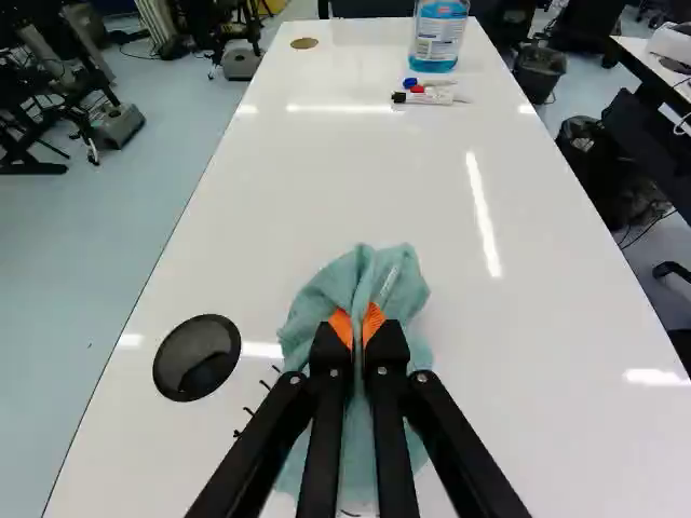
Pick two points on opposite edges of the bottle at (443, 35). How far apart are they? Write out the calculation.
Actual size: about 10.1 cm
Edges: (414, 32), (461, 38)
Size in pixels = sqrt((461 - 414)^2 + (38 - 32)^2) = 47 px
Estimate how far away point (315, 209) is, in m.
0.371
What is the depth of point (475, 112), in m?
0.497
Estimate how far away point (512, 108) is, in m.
0.505
